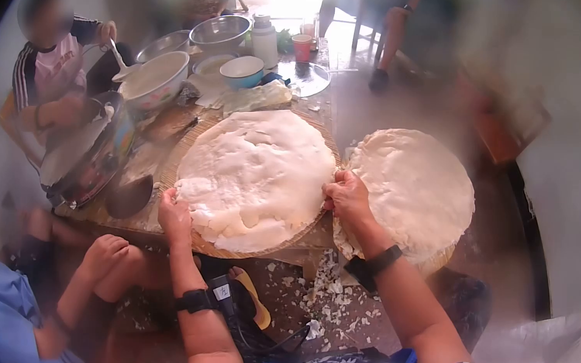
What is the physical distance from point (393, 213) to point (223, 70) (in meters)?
0.64

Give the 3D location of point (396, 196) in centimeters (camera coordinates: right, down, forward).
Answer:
(25.2, 3.5, 52.6)

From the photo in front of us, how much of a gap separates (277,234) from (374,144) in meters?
0.36

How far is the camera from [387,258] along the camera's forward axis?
0.33 metres

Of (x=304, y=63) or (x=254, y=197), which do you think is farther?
(x=304, y=63)

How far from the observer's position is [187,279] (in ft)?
1.12

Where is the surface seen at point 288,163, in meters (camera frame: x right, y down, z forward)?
(-0.004, -0.038, 0.495)

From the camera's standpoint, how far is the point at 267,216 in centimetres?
44.6

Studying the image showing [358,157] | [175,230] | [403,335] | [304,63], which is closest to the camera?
[403,335]

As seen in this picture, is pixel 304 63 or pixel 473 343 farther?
pixel 304 63

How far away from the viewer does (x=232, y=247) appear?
0.42 m

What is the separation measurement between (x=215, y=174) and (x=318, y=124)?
0.29 m

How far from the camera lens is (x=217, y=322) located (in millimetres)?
321

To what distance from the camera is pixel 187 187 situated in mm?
479

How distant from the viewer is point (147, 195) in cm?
49.2

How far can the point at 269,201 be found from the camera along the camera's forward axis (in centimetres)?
45.8

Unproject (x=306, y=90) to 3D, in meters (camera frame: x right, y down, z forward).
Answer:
(0.043, -0.282, 0.691)

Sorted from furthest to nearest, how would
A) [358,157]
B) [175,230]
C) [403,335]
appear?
[358,157] → [175,230] → [403,335]

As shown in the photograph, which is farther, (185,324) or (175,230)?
(175,230)

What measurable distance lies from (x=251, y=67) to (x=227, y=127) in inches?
9.45

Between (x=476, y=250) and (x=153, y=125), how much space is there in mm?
1409

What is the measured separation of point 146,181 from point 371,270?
521 millimetres

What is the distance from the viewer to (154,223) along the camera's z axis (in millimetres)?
477
